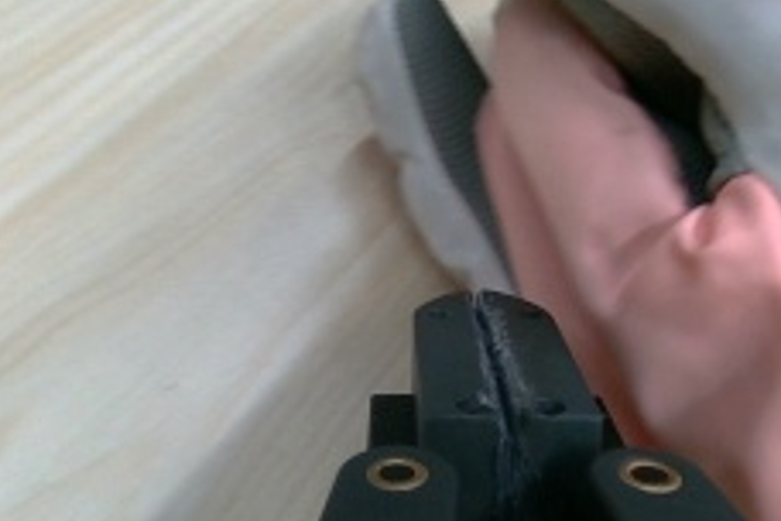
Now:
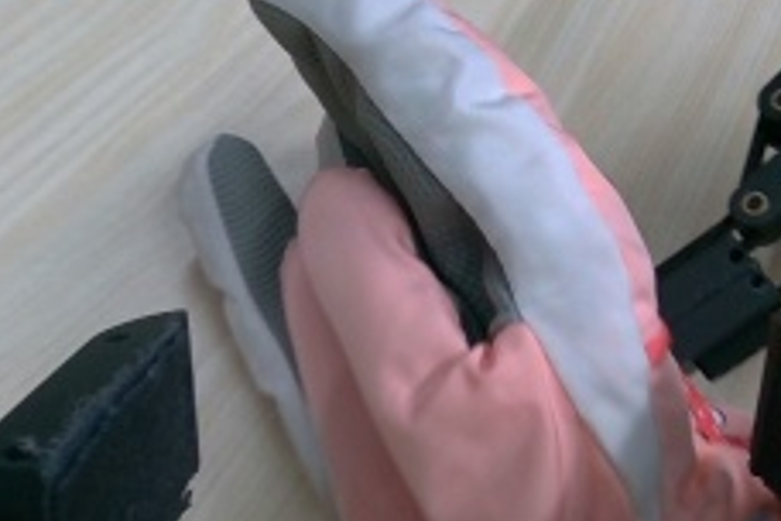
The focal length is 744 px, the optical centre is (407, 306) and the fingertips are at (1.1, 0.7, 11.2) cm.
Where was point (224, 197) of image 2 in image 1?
[411, 47]
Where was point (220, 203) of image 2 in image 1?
[407, 54]
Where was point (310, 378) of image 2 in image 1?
[516, 249]
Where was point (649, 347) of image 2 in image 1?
out of view
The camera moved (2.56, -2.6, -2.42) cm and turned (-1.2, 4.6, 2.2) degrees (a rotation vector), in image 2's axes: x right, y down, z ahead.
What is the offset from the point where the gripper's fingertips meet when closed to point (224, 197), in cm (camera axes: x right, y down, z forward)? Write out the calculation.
In image 1: (411, 47)
Lens distortion: small
With the camera's turn undone = (411, 47) rotated by (1.2, -4.6, -2.2) degrees = (341, 30)
Parallax in y = 30 - 197 = -167 px
Pixels from centre = 30 - 306 = -276 px
Depth = (focal length * move down - pixels from centre * move ahead) / parallax = (744 * (-2.6) - (-276) * (-2.42)) / (-167) = (-1934.4 - 667.92) / (-167) = -2602.32 / (-167) = 15.6 cm
Right of the camera = (x - centre x) * depth / focal length = (224 - 407) * 15.6 / 744 = -3.8 cm
Down from the camera = (y - centre y) * depth / focal length = (197 - 306) * 15.6 / 744 = -2.3 cm
Offset = (right, down, depth) - fingertips = (-3.8, -2.3, 15.6) - (1.1, 0.7, 11.2) = (-4.9, -3.0, 4.4) cm
Between the fingers? no
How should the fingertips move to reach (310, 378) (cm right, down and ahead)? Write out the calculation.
In image 1: (516, 249)
Lens distortion: small
With the camera's turn undone = (516, 249) rotated by (1.2, -4.6, -2.2) degrees = (453, 231)
Parallax in y = 231 - 378 = -147 px
Pixels from centre = 231 - 306 = -75 px
Depth = (focal length * move down - pixels from centre * move ahead) / parallax = (744 * (-2.6) - (-75) * (-2.42)) / (-147) = (-1934.4 - 181.5) / (-147) = -2115.9 / (-147) = 14.4 cm
Right of the camera = (x - centre x) * depth / focal length = (310 - 407) * 14.4 / 744 = -1.9 cm
Down from the camera = (y - centre y) * depth / focal length = (378 - 306) * 14.4 / 744 = 1.4 cm
Offset = (right, down, depth) - fingertips = (-1.9, 1.4, 14.4) - (1.1, 0.7, 11.2) = (-3.0, 0.7, 3.2) cm
Between the fingers? no
